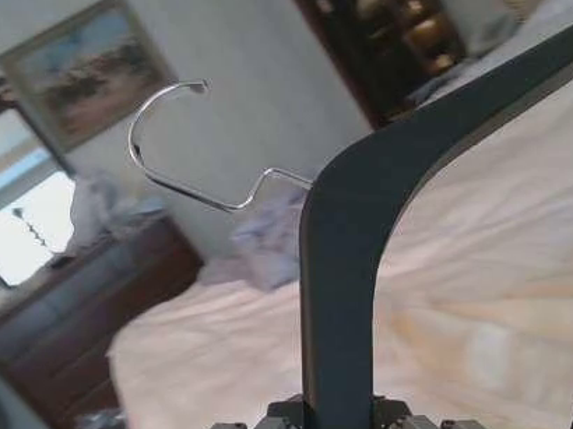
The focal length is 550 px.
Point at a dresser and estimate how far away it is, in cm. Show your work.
Location: (45, 341)
Edge pixels: (30, 407), (195, 254)
Apparent span = √((195 − 30)² + (407 − 254)²) = 225 px
True span ≈ 111.7 cm
Depth = focal length × true span / apparent span = 550 × 111.7 / 225 = 273.0 cm
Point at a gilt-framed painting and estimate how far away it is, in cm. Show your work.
Location: (83, 73)
Edge pixels: (26, 108), (145, 35)
Apparent span = √((145 − 26)² + (108 − 35)²) = 140 px
True span ≈ 81.2 cm
Depth = focal length × true span / apparent span = 550 × 81.2 / 140 = 319.0 cm
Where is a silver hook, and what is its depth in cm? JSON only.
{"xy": [197, 87], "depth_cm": 339.6}
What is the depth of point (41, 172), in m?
3.07
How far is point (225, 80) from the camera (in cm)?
346.1
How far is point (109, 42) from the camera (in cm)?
319.5
